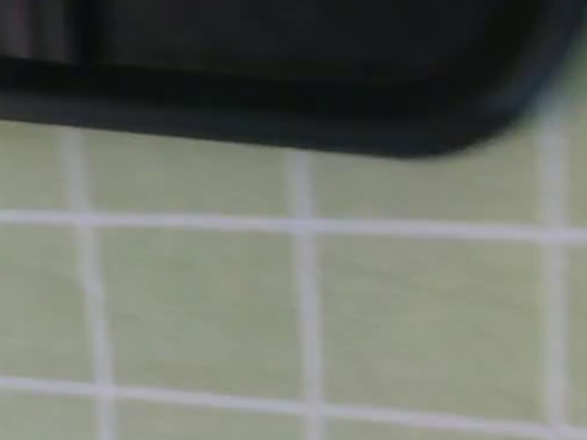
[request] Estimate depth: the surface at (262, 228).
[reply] 23.1 centimeters
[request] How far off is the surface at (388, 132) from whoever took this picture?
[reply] 21.6 centimeters
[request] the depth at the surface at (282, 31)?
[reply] 22.1 centimeters
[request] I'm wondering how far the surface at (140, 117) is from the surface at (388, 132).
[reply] 5.1 centimeters
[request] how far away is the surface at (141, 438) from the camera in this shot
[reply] 24.8 centimeters
